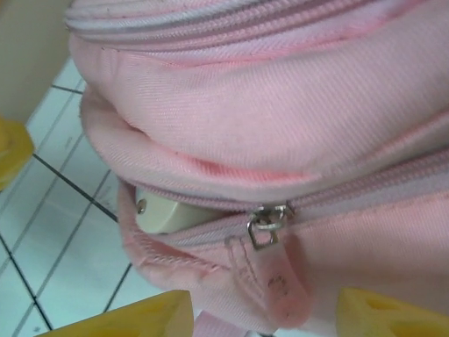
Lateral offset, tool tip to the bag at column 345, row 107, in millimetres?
It comes to 18 millimetres right.
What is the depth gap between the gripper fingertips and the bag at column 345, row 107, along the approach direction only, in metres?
0.009 metres along the approach axis.
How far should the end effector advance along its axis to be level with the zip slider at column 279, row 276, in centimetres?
1.0 centimetres from the fingertips.
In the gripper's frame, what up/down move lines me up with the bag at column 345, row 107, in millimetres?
You'd move 52 millimetres up.
